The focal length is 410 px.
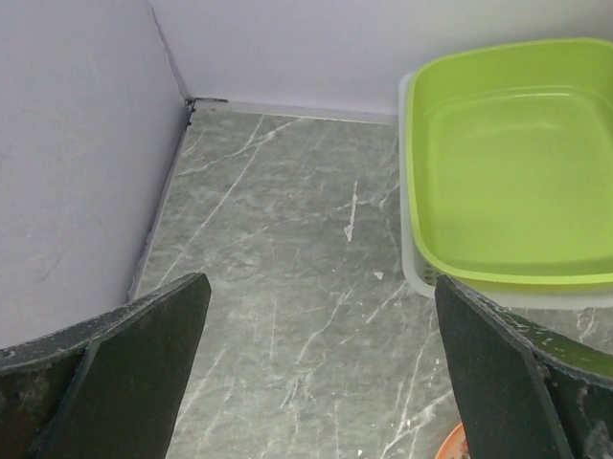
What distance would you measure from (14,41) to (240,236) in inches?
13.03

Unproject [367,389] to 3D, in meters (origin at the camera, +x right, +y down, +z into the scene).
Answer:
(0.076, 0.199, 0.505)

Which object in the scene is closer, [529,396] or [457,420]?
[529,396]

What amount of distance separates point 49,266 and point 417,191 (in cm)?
40.3

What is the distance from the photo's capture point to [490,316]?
0.097 meters

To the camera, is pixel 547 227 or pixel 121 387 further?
pixel 547 227

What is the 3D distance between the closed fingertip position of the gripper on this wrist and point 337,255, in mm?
440

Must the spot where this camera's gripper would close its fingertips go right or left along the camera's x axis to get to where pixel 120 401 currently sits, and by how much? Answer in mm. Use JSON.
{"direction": "left", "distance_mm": 46}

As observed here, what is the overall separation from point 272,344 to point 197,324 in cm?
41.2

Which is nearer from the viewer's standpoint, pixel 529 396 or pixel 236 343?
pixel 529 396

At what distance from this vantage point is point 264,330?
1.790 feet

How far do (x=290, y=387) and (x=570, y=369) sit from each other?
48.4cm

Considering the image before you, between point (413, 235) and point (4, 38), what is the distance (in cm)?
40.7

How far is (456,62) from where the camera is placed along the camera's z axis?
568mm

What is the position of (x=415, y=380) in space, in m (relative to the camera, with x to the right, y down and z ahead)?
(0.137, 0.189, 0.506)

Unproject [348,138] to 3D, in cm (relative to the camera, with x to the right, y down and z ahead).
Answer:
(7.0, -15.1, 68.0)

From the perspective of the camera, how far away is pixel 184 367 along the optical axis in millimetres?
128

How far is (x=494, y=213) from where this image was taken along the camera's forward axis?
51.3 centimetres

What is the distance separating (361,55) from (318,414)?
500 mm

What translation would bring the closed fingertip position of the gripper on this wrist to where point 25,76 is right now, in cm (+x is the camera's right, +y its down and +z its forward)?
(-25.6, -15.5, 23.9)

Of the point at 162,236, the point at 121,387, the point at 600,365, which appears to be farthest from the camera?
the point at 162,236

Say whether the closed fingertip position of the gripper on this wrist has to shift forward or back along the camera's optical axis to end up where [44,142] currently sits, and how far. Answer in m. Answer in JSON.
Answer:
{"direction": "forward", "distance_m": 0.270}

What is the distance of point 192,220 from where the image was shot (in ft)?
2.049

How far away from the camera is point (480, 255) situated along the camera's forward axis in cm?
48.8

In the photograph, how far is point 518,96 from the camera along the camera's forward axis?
579 millimetres

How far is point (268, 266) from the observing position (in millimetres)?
586

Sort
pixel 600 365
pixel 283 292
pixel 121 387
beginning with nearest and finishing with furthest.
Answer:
1. pixel 600 365
2. pixel 121 387
3. pixel 283 292
